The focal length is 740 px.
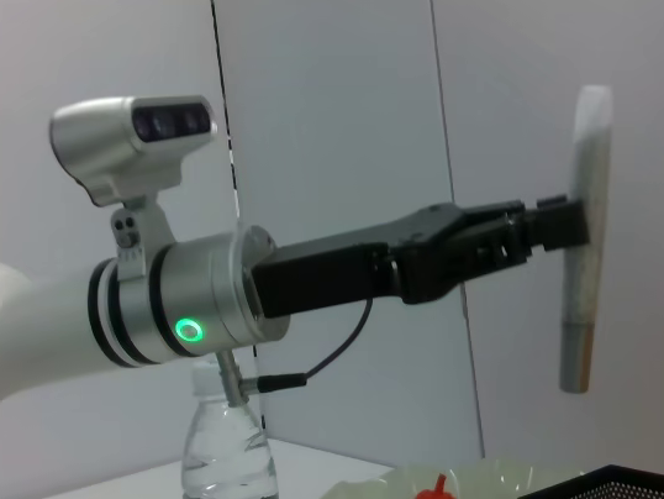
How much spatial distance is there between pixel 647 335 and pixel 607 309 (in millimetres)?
36

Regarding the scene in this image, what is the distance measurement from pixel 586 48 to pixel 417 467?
0.361 meters

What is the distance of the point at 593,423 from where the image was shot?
62.3 cm

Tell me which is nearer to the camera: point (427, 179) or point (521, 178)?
point (521, 178)

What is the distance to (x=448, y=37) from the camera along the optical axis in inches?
27.58

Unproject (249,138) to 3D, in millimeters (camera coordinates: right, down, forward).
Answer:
(-109, -147, 998)

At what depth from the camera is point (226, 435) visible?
46.7 centimetres

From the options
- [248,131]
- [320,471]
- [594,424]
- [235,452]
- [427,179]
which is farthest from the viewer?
[248,131]

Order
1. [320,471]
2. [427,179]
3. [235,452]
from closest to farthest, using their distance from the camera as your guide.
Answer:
[235,452]
[427,179]
[320,471]

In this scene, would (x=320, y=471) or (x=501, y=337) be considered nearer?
(x=501, y=337)

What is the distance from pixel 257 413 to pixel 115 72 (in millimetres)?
494

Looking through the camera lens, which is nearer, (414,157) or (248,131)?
(414,157)

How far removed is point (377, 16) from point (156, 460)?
611 mm

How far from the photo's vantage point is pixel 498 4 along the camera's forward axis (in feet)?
2.139

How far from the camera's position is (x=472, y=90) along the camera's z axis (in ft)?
2.247

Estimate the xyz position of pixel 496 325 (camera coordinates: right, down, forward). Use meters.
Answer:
(0.152, 0.070, 0.690)

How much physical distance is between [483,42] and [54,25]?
0.530 m

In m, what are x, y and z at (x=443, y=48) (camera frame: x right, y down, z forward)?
(0.105, -0.188, 0.708)

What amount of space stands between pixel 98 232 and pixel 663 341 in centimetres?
65.7

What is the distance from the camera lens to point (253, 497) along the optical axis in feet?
1.517

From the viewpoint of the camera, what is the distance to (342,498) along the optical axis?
574mm

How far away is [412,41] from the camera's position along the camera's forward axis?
738 mm

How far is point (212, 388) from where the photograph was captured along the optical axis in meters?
0.467
